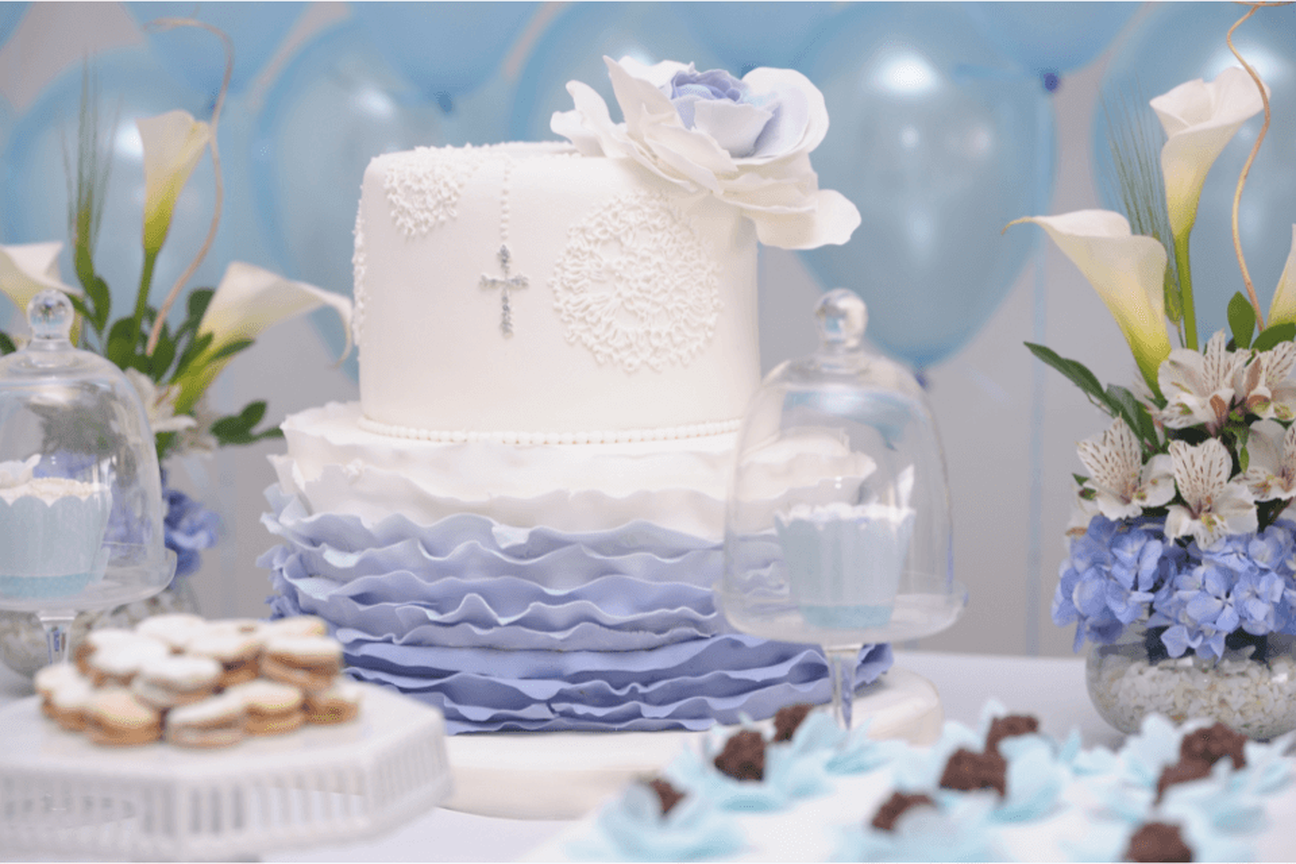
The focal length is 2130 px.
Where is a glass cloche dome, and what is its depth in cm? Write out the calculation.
Location: (839, 500)
Endpoints: (839, 289), (852, 667)
Apparent size = sqrt((852 - 839)^2 + (667 - 289)^2) = 378 px
True size ≈ 16.7 cm
Distance = focal length * true size / apparent size = 2130 * 16.7 / 378 = 94.1 cm
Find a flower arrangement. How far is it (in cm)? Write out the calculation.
Location: (720, 141)
Endpoints: (571, 81), (857, 211)
Apparent size = sqrt((857 - 571)^2 + (211 - 81)^2) = 314 px
True size ≈ 16.2 cm
Distance = focal length * true size / apparent size = 2130 * 16.2 / 314 = 109.9 cm
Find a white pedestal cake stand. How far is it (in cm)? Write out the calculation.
Location: (633, 756)
Endpoints: (443, 805), (937, 704)
Apparent size = sqrt((937 - 443)^2 + (805 - 704)^2) = 504 px
True size ≈ 24.6 cm
Distance = focal length * true size / apparent size = 2130 * 24.6 / 504 = 104.0 cm
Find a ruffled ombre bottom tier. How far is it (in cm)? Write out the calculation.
Location: (540, 621)
Endpoints: (259, 562), (870, 681)
Apparent size = sqrt((870 - 259)^2 + (681 - 562)^2) = 622 px
True size ≈ 31.0 cm
Distance = focal length * true size / apparent size = 2130 * 31.0 / 622 = 106.2 cm
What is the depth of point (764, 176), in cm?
110.2
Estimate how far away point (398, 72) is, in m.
1.384
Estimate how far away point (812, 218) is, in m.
1.118
